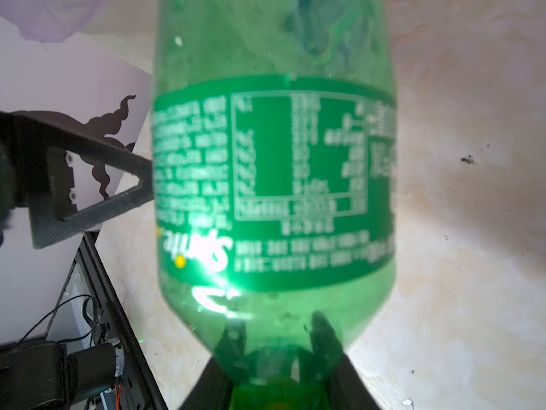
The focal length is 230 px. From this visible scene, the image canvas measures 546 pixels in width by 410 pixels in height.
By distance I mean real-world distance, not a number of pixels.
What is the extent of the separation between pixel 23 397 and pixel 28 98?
1.418 ft

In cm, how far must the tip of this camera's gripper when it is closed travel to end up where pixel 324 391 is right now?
3.8

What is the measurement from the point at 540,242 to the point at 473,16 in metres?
0.18

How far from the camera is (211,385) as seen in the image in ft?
0.20

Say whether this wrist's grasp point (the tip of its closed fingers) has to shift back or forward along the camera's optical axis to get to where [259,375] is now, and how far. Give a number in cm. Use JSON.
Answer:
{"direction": "back", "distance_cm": 3.8}

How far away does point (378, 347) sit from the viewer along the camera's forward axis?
194mm

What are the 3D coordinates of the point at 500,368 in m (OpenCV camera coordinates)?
(0.151, 0.101, 0.154)

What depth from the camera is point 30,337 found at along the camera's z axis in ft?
1.94

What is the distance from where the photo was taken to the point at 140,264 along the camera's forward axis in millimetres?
413

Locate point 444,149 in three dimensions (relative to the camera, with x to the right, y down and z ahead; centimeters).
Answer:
(14.2, -4.4, 18.5)

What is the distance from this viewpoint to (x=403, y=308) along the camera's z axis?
0.616ft

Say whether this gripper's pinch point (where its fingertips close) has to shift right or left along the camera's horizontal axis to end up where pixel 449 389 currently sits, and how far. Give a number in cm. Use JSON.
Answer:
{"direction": "right", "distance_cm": 12.5}

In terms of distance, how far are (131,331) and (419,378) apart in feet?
1.38

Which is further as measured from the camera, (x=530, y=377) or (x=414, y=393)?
(x=414, y=393)

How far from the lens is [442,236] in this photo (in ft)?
0.59

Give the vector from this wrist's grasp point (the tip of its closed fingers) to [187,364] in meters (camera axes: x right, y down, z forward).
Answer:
(-0.114, 0.150, 0.218)

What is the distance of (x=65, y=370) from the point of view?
12.55 inches

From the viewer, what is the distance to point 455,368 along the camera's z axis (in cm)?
16.6

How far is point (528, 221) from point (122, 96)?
0.66 meters

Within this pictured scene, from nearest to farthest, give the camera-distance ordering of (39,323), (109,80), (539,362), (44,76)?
(539,362)
(44,76)
(109,80)
(39,323)

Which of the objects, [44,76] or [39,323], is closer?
[44,76]

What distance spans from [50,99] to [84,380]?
44.9 centimetres

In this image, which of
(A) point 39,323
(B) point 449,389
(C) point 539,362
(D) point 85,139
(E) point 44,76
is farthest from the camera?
(A) point 39,323

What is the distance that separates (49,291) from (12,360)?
0.37 meters

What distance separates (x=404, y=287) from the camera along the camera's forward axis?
0.619 feet

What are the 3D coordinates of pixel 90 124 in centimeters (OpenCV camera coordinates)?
(-38.5, -16.0, 48.6)

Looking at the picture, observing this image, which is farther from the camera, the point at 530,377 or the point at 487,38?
the point at 487,38
